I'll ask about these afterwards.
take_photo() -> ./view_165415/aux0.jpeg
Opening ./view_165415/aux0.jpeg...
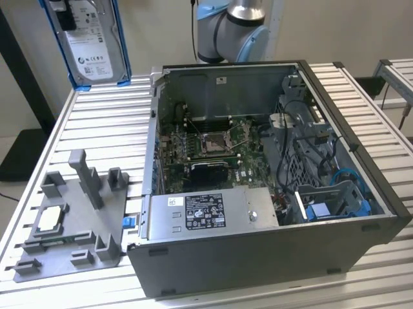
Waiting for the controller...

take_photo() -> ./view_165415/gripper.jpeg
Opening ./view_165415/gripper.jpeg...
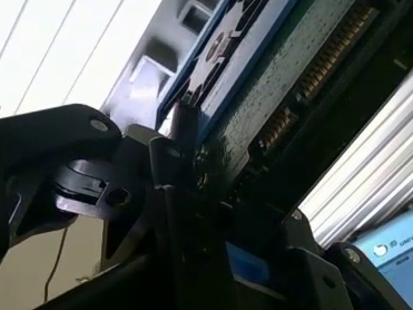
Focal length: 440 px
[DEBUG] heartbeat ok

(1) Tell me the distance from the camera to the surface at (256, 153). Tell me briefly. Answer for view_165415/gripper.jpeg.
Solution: Around 11.3 cm.
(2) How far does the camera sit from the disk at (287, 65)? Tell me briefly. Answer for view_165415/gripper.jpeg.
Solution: Roughly 11.4 cm from the viewpoint.
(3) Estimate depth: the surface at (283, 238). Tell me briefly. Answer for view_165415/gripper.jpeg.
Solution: It's roughly 11.7 cm from the lens.
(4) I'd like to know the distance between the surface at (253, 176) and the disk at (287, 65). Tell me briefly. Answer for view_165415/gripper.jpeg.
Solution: Roughly 3.0 cm in a straight line.
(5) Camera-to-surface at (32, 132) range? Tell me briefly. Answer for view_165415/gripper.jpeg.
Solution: Around 9.6 cm.
